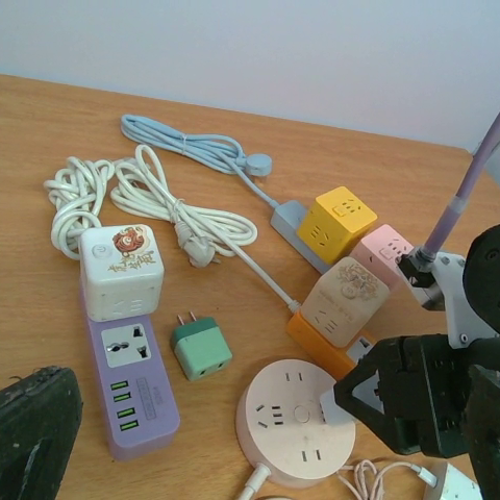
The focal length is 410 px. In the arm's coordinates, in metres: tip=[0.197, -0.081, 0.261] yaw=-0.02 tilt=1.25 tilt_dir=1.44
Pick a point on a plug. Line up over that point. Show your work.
Plug: pixel (199, 344)
Going straight down, the gripper lands: below the image
Gap right in the image ≈ 0.016 m
Gap up in the image ≈ 0.146 m
Image right, in the arm's axes = (cos(yaw), sin(yaw)) = (cos(-0.02), sin(-0.02)) = (1.000, -0.020)
Image up, in the arm's axes = (-sin(yaw), cos(yaw)) = (0.020, 1.000)
Move = gap right * image right + gap up * image up = 0.016 * (1.000, -0.020) + 0.146 * (0.020, 1.000) = (0.019, 0.146) m
New position = tip + move = (0.197, -0.081) + (0.019, 0.146) = (0.216, 0.065) m
Length of the move = sqrt(0.019^2 + 0.146^2) = 0.147 m
Already lined up (within 0.02 m)? 0.147 >= 0.02, so no
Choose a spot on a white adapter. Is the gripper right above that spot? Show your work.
White adapter: pixel (120, 257)
Going straight down, the gripper lands: below the image
Gap right in the image ≈ -0.063 m
Gap up in the image ≈ 0.168 m
Image right, in the arm's axes = (cos(yaw), sin(yaw)) = (cos(-0.02), sin(-0.02)) = (1.000, -0.020)
Image up, in the arm's axes = (-sin(yaw), cos(yaw)) = (0.020, 1.000)
Move = gap right * image right + gap up * image up = -0.063 * (1.000, -0.020) + 0.168 * (0.020, 1.000) = (-0.060, 0.169) m
New position = tip + move = (0.197, -0.081) + (-0.060, 0.169) = (0.137, 0.088) m
Length of the move = sqrt((-0.060)^2 + 0.169^2) = 0.179 m
Lined up (within 0.02 m)? 0.179 >= 0.02, so no
